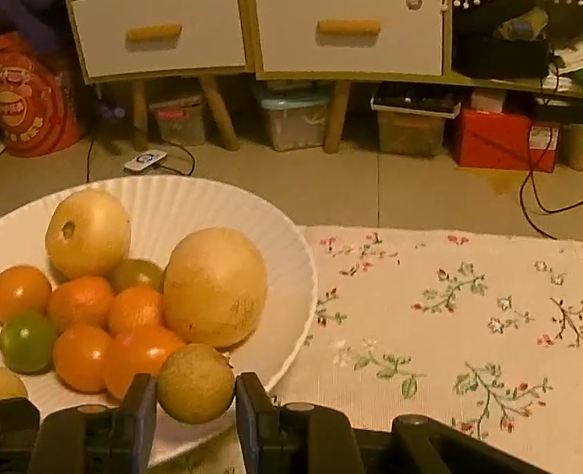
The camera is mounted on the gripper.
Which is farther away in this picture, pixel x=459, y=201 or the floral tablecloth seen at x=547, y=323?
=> pixel x=459, y=201
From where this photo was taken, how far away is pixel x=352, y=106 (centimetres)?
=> 111.6
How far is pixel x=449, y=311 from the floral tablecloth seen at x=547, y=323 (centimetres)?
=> 5.8
